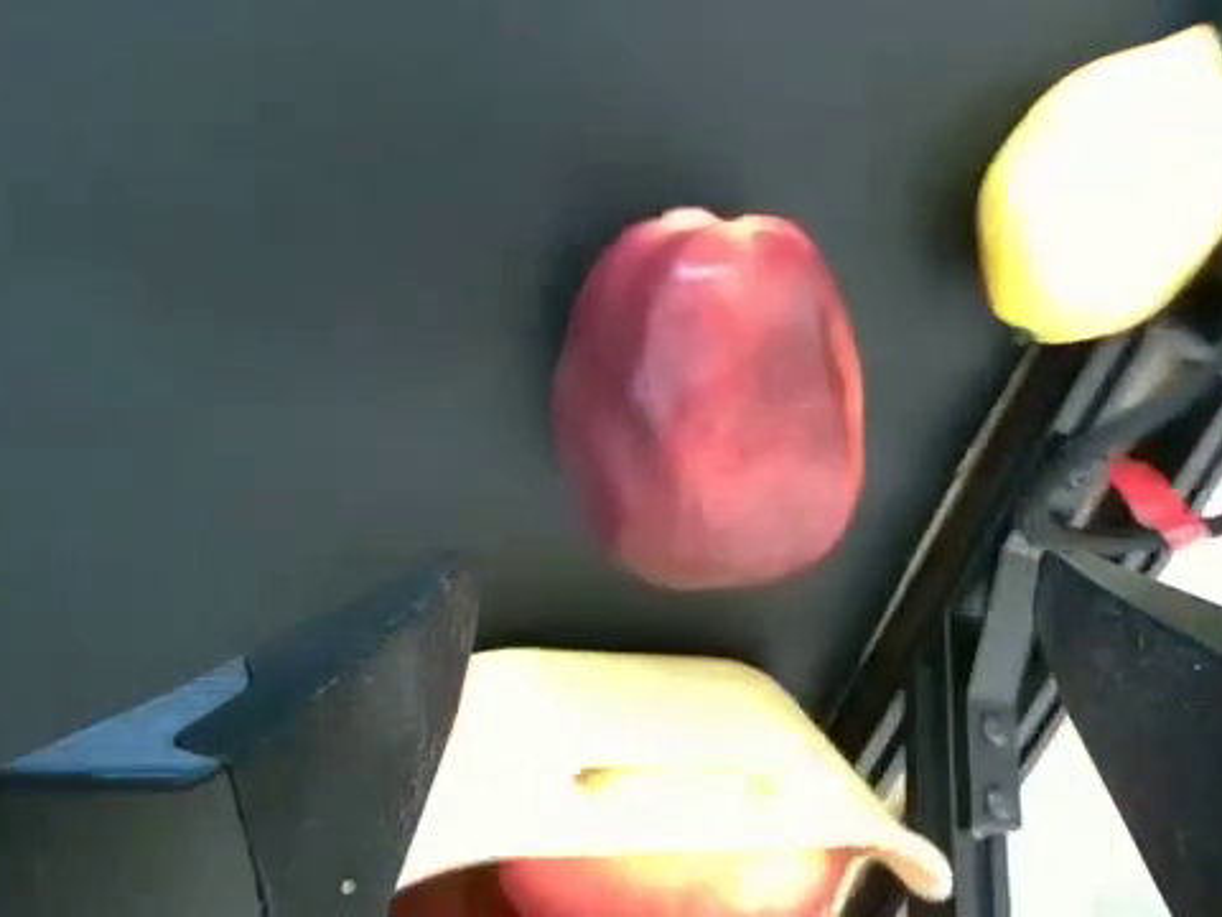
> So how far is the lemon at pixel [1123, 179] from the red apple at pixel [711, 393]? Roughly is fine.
10 cm.
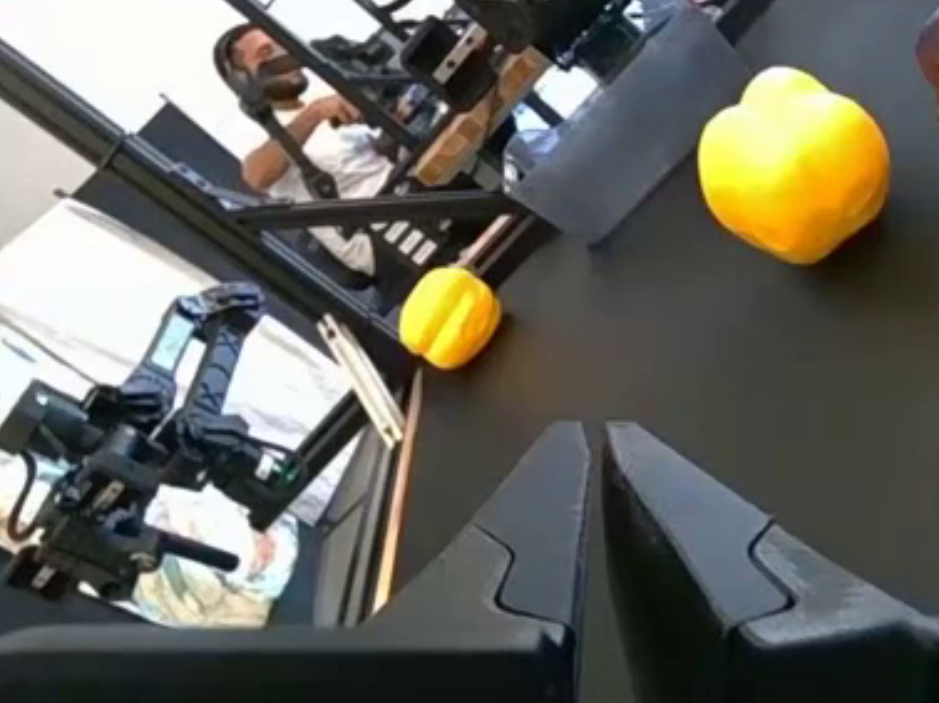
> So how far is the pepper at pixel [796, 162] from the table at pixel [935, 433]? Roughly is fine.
13 cm.
